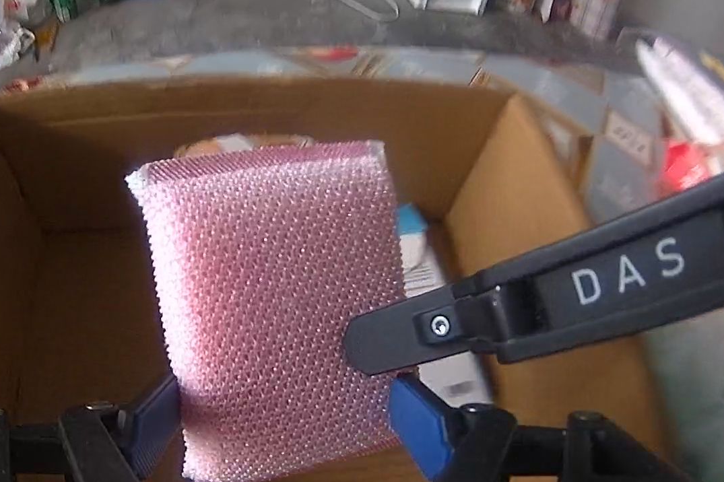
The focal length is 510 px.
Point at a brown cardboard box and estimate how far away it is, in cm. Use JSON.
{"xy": [17, 295], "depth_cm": 25.5}
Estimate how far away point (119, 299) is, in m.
0.288
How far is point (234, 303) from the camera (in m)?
0.140
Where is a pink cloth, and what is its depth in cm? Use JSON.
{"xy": [272, 247], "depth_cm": 14.3}
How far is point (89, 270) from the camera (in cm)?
29.4
